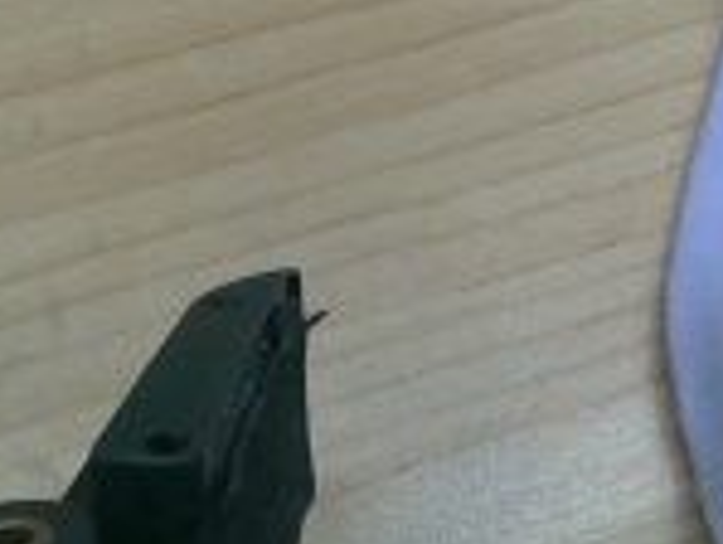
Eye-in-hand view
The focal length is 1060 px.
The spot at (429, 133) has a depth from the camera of 15.9 cm.
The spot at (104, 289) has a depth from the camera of 14.9 cm.
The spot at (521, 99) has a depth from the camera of 16.2 cm.
